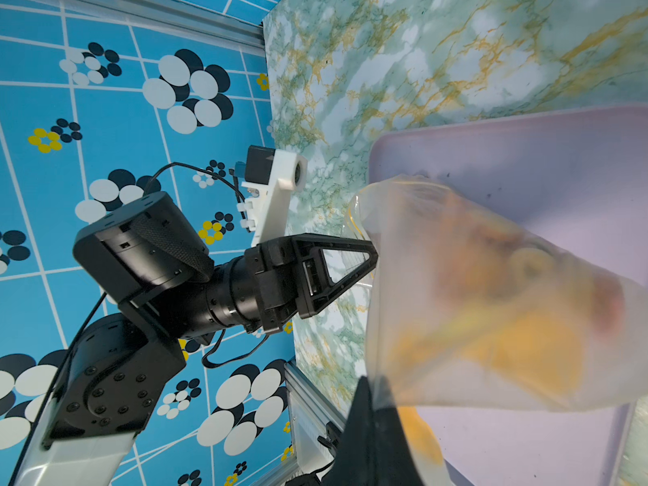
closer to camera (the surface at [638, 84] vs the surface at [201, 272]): The surface at [638, 84].
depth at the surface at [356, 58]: 33.9 cm.
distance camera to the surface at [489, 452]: 26.6 cm.
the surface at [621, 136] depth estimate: 14.8 cm.
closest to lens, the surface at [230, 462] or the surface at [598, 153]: The surface at [598, 153].
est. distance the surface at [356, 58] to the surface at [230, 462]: 85.3 cm.
